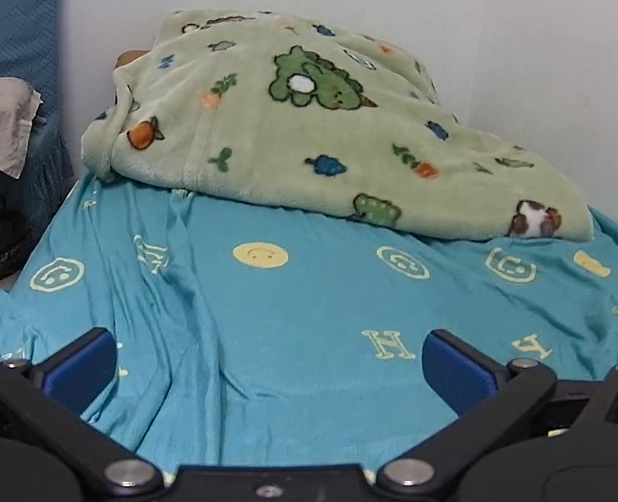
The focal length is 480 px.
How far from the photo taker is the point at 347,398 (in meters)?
0.39

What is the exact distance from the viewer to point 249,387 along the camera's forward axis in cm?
39.5

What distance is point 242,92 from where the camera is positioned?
2.513 ft

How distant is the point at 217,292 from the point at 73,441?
451 mm

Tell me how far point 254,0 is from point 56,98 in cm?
60.9

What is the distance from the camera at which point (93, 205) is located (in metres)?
0.65

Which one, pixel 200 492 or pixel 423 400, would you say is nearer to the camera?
pixel 200 492

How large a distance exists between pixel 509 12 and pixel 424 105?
585 mm

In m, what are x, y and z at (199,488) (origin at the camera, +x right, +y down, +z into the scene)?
(-0.014, 0.033, 0.058)

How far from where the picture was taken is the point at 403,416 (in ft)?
1.24

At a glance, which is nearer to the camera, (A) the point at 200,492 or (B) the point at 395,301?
(A) the point at 200,492

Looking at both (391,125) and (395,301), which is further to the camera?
(391,125)

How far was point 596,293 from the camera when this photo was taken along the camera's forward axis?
566mm

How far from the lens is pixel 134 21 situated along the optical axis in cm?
112.5

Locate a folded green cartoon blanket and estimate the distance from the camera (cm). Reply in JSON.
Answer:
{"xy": [323, 131], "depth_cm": 75.5}

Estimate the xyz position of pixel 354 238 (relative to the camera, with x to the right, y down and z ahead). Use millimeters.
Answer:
(64, -18, 663)

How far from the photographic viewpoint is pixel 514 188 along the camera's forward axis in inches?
29.32

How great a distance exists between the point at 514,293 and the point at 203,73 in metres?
0.62
